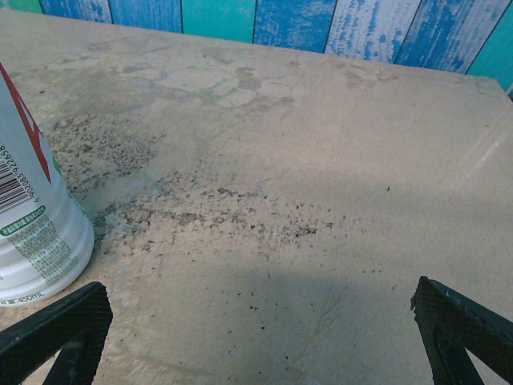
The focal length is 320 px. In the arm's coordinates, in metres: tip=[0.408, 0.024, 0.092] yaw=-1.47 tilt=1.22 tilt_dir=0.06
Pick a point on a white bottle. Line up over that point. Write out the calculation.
White bottle: pixel (32, 216)
Going straight down, the gripper lands at: (245, 367)
Error right in the image ≈ -0.098 m
Error up in the image ≈ 0.043 m
Image right, in the arm's axes = (cos(yaw), sin(yaw)) = (cos(-1.47), sin(-1.47)) = (0.101, -0.995)
Image up, in the arm's axes = (-sin(yaw), cos(yaw)) = (0.995, 0.101)
Move = error right * image right + error up * image up = -0.098 * (0.101, -0.995) + 0.043 * (0.995, 0.101) = (0.033, 0.102) m
Target = tip + move = (0.408, 0.024) + (0.033, 0.102) = (0.441, 0.126) m
Length of the move = sqrt(0.033^2 + 0.102^2) = 0.107 m
Lined up before the move (within 0.02 m)? 0.107 >= 0.02, so no
